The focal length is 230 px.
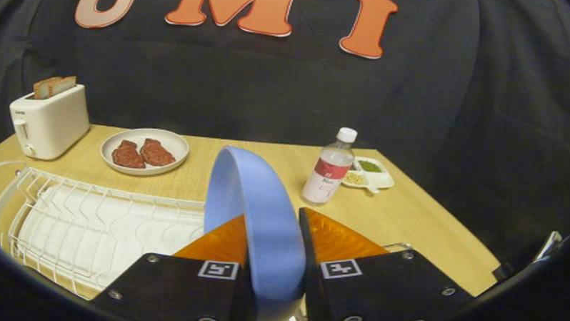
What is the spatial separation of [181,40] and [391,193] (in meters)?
0.680

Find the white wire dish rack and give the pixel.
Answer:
[95,221]

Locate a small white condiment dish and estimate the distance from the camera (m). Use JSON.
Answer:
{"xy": [373, 173], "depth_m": 0.557}

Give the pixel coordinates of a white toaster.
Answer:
(48, 120)

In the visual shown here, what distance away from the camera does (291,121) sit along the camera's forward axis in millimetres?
662

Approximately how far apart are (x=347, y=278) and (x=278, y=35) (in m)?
0.598

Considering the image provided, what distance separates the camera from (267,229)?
10.6 centimetres

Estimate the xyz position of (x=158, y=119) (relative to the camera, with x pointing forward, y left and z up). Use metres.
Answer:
(0.593, 0.364, 0.125)

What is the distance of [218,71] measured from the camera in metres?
0.544

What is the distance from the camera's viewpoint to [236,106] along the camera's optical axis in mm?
611

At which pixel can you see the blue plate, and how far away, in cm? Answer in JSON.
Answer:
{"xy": [256, 221], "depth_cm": 10.8}

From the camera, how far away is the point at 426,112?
0.712 meters

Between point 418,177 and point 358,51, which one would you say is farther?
point 418,177

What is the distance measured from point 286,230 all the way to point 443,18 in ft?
2.942

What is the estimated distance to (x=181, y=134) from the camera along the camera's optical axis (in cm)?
63.0

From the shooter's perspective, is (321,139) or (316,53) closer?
(316,53)

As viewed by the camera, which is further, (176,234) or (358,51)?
(358,51)

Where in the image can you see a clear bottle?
(329, 168)

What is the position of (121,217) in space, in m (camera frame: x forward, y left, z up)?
(0.277, 0.237, -0.108)

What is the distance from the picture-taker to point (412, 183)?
58.4 centimetres

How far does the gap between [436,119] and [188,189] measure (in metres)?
0.847

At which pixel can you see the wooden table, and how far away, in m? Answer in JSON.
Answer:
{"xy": [423, 236], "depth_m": 0.392}

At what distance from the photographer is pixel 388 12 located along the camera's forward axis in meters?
0.499
